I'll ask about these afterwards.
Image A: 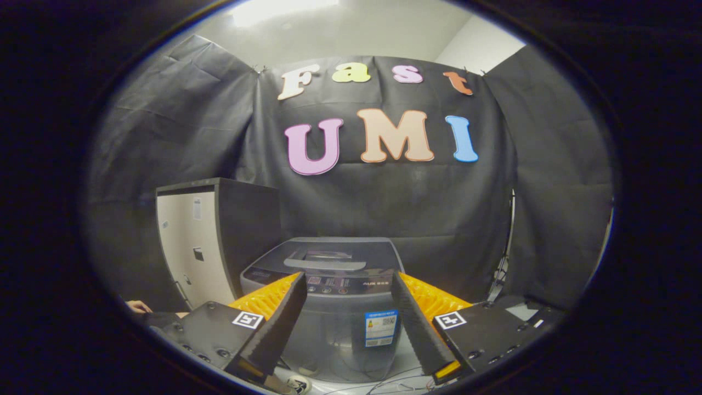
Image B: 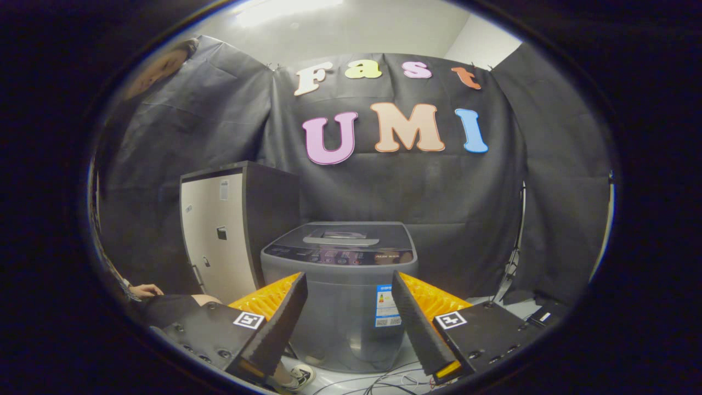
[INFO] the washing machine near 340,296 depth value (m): 0.349
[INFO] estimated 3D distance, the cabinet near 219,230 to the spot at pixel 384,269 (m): 0.436
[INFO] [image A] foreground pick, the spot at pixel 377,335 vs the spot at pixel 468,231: spot at pixel 377,335
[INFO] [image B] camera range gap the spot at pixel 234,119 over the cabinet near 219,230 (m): 0.320
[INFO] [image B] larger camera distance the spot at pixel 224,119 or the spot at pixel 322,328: spot at pixel 224,119
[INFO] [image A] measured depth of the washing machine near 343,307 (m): 0.288
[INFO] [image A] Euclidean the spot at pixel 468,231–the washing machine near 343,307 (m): 0.711
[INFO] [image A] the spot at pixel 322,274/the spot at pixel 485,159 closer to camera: spot at pixel 322,274
